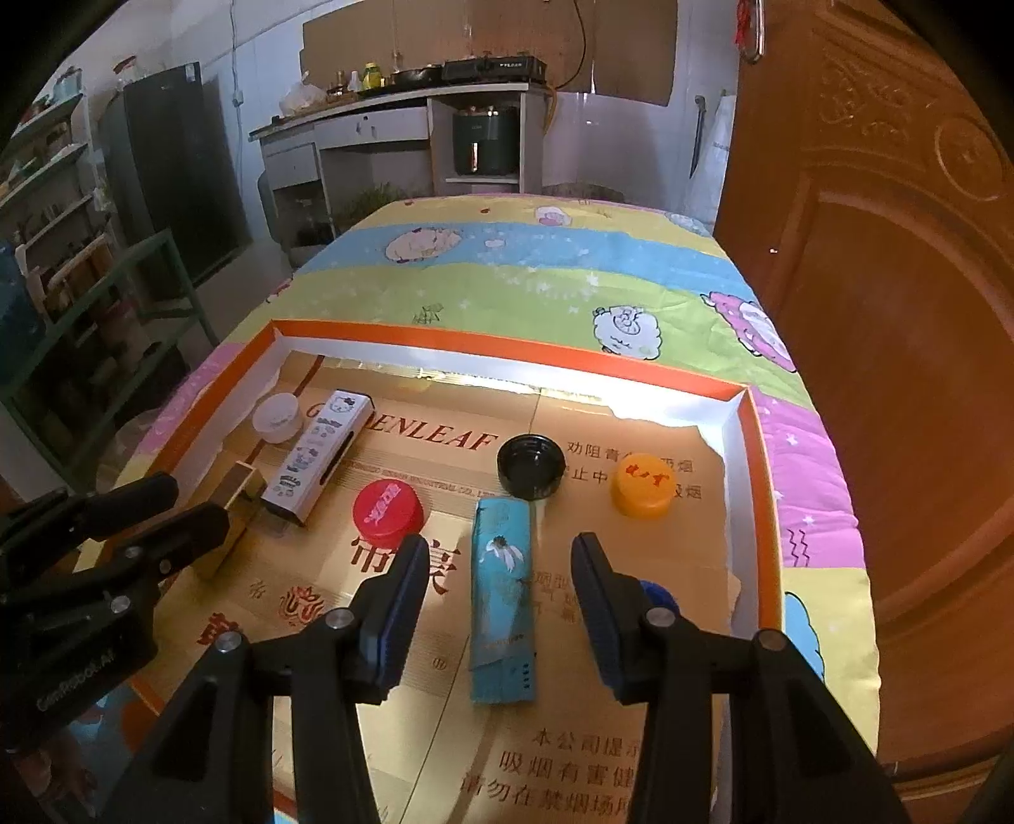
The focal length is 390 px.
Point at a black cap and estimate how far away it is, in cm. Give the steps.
Pixel: (530, 461)
Opposite edges: (497, 467), (564, 467)
Size in the image = 564 - 497 = 67 px
Actual size ~ 2.9 cm
Depth = focal length * actual size / size in the image = 390 * 2.9 / 67 = 16.9 cm
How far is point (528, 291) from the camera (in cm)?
29.4
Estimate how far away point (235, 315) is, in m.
1.371
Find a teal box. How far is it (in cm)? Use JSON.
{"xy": [501, 665], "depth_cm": 11.4}
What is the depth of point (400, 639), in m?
0.081
